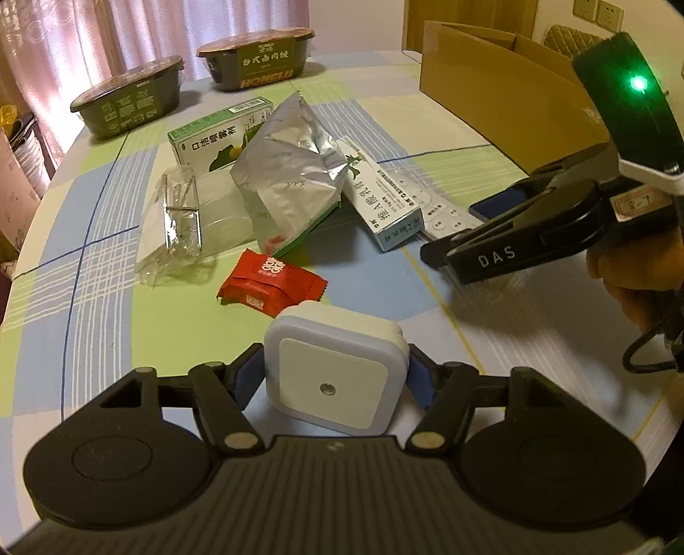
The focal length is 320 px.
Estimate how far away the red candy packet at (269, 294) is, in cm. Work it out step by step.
Physical size ≈ 3.8 cm
Edges: (262, 313), (282, 261)
Size in pixels = √((282 - 262)² + (313 - 261)²) = 56 px
Depth = focal length · physical size / size in pixels = 320 · 3.8 / 56 = 21.7 cm
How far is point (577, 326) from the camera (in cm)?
19.3
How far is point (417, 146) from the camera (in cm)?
34.4
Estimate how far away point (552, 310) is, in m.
0.204
